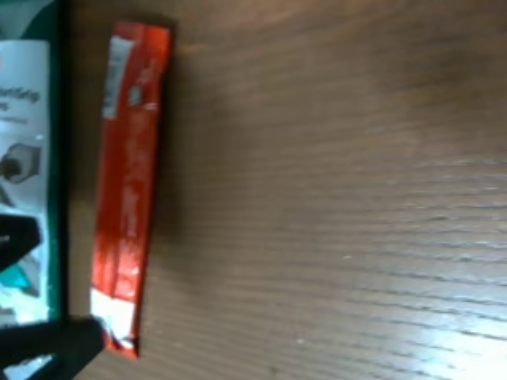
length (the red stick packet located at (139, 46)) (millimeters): 155
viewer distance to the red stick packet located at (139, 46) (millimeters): 214
